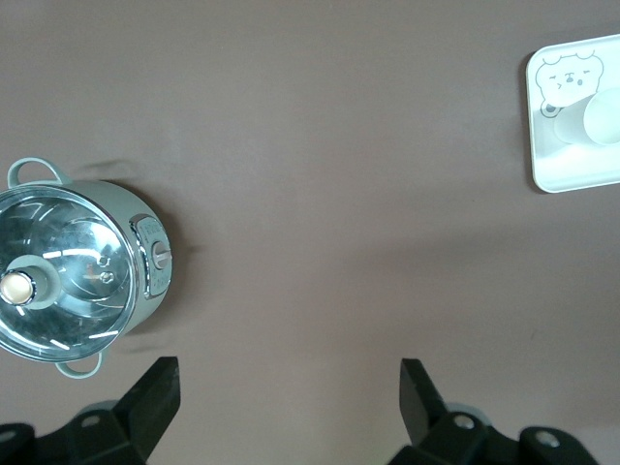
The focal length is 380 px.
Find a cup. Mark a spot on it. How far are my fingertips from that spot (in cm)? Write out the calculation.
Where the fingertips would meet: at (289, 378), depth ≈ 16.4 cm
Cup: at (588, 121), depth ≈ 50.4 cm
Ahead = object depth - fingertip depth = 50.4 - 16.4 = 34.0 cm
Right of the fingertips ≈ 38.3 cm
Down from the fingertips ≈ -21.8 cm
Total distance = sqrt(ahead^2 + right^2 + down^2) = sqrt(34.0^2 + 38.3^2 + (-21.8)^2) = 55.7 cm
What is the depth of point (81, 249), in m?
0.526
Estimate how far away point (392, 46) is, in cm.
57.0
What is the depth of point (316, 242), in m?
0.618
